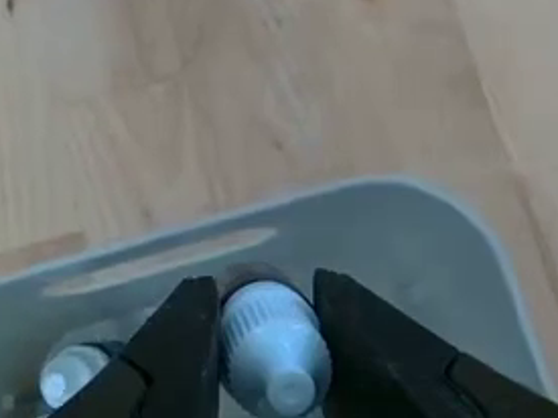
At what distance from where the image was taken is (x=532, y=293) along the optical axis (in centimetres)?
20.5

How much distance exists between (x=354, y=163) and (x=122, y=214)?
7.7cm

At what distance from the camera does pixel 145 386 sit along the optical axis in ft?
0.22

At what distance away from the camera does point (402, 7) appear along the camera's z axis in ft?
0.72

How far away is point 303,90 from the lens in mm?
218

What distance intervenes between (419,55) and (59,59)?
12.3cm

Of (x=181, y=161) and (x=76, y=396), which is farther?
(x=181, y=161)

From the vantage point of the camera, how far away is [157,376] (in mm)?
70

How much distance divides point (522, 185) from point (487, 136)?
1.8cm

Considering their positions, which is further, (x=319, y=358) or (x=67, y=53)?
(x=67, y=53)

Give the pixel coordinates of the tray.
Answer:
(437,242)

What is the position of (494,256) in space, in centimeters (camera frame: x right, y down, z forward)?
(3.9, 0.9, 12.8)

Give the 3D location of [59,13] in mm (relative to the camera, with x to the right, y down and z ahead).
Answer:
(-79, -71, 227)

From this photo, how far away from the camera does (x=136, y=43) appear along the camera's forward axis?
22.4 centimetres

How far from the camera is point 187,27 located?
0.735ft

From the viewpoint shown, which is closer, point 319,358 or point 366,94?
point 319,358

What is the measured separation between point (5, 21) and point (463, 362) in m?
0.21

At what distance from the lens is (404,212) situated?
134 mm
